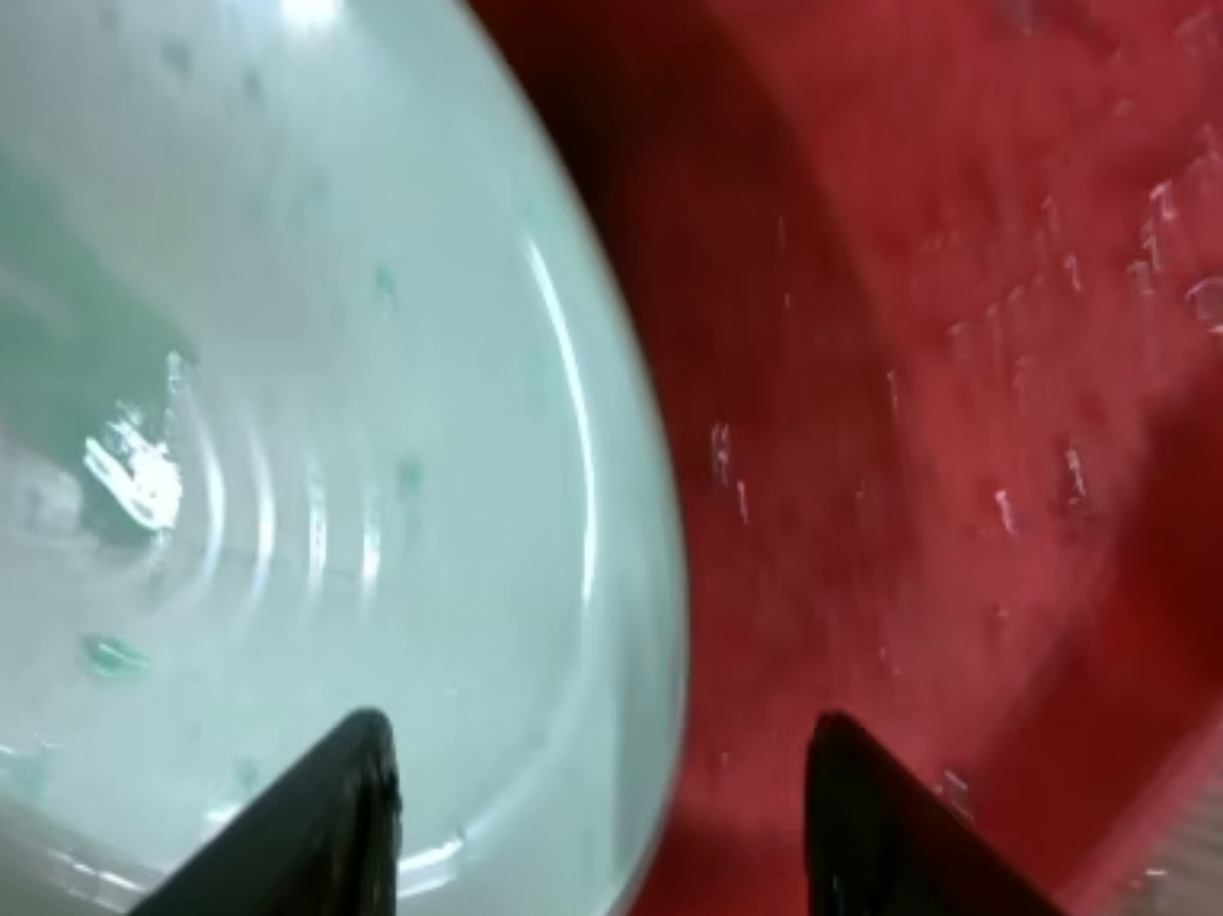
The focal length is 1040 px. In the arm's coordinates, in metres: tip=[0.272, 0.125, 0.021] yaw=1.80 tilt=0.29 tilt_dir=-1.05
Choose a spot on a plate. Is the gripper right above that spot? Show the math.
Plate: at (122, 426)
Going straight down, the gripper lands at: (678, 540)
Error right in the picture ≈ -0.068 m
Error up in the picture ≈ 0.010 m
Picture right, in the arm's axes = (cos(yaw), sin(yaw)) = (cos(1.80), sin(1.80)) = (-0.227, 0.974)
Picture up, in the arm's axes = (-sin(yaw), cos(yaw)) = (-0.974, -0.227)
Move = error right × picture right + error up × picture up = -0.068 × (-0.227, 0.974) + 0.010 × (-0.974, -0.227) = (0.006, -0.069) m
New position = tip + move = (0.272, 0.125) + (0.006, -0.069) = (0.278, 0.056) m
Length of the move = √(0.006² + (-0.069)²) = 0.069 m
Lined up (within 0.02 m)? 0.069 ≥ 0.02, so no
